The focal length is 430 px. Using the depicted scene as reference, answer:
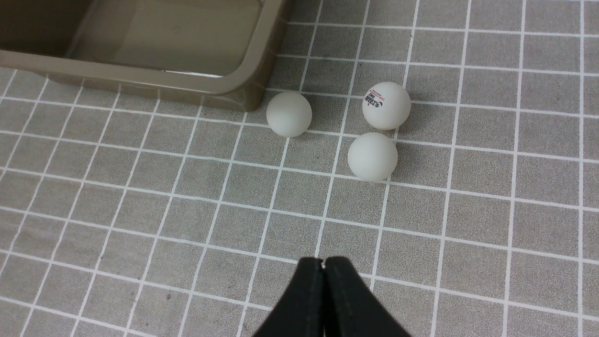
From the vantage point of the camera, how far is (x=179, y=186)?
1.355 ft

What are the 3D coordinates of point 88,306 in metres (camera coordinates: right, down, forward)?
(-0.188, 0.123, 0.389)

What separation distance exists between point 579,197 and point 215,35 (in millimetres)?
371

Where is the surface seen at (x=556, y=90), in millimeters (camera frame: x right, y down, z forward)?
(219, -67, 368)

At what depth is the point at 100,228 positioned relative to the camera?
1.362 ft

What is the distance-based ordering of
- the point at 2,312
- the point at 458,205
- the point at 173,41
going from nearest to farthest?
the point at 458,205 → the point at 2,312 → the point at 173,41

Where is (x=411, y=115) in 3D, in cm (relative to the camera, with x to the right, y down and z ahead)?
(10.1, -4.8, 38.9)

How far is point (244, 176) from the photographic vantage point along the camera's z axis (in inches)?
15.83

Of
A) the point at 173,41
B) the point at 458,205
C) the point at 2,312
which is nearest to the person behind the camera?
the point at 458,205

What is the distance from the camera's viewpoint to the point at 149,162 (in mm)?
430

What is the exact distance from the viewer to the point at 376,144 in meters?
0.346

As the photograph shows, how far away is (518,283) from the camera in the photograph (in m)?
0.320

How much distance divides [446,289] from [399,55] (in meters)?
0.218

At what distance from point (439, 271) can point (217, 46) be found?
0.311 metres

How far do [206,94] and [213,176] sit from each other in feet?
0.330

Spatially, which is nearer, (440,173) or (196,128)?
(440,173)

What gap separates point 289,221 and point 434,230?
4.77 inches

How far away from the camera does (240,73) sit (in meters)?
0.332

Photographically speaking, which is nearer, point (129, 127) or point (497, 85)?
point (497, 85)

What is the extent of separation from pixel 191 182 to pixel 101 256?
10.6cm

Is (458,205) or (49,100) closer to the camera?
(458,205)

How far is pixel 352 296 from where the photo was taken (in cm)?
9.1

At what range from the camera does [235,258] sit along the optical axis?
375 millimetres
